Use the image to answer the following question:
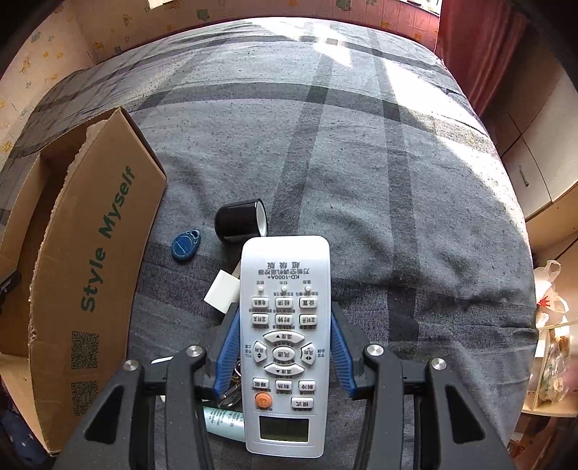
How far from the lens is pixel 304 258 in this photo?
0.364 feet

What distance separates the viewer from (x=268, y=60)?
12.72 inches

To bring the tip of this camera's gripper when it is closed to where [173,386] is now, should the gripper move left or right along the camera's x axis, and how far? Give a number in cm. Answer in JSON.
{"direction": "left", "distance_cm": 3.7}

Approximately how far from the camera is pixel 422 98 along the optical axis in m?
0.279

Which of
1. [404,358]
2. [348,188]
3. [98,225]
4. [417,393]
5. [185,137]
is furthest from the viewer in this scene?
[185,137]

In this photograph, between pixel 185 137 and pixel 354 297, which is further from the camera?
pixel 185 137

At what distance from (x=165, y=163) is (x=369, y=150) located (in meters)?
0.249

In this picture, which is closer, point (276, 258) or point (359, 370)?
point (359, 370)

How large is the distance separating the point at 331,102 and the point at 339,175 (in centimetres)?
14.4

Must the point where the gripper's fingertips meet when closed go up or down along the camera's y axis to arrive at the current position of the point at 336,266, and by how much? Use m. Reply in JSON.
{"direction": "up", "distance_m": 0.024}

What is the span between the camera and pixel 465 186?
0.694 ft

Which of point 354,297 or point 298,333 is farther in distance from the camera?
point 354,297

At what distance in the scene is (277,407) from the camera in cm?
9.6

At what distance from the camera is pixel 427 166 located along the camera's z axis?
0.736ft

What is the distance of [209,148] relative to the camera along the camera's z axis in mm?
240

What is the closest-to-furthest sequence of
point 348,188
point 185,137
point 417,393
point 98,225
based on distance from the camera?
point 417,393
point 98,225
point 348,188
point 185,137

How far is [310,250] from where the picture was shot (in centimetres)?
11.2

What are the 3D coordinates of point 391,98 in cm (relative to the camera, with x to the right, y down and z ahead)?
(17.7, -25.4, 27.5)

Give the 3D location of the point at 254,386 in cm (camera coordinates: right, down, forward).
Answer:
(-1.5, 6.9, 9.9)

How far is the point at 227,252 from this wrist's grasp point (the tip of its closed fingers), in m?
0.093

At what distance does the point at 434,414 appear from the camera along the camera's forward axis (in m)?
0.043

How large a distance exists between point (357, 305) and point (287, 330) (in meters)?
0.094

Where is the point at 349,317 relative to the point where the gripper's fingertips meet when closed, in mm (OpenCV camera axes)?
(52, 18, 42)

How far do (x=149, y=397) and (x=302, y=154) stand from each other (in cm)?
24.7

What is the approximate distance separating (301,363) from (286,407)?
1.07 inches

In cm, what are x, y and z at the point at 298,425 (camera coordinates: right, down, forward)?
(0.8, 9.3, 9.2)

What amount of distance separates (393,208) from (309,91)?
0.225 meters
